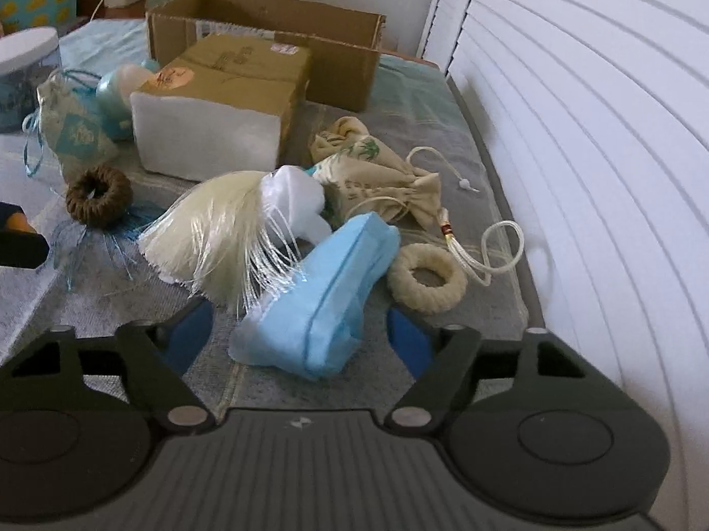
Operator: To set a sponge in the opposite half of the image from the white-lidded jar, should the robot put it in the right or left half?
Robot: right
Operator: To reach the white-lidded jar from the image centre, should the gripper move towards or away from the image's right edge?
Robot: away from
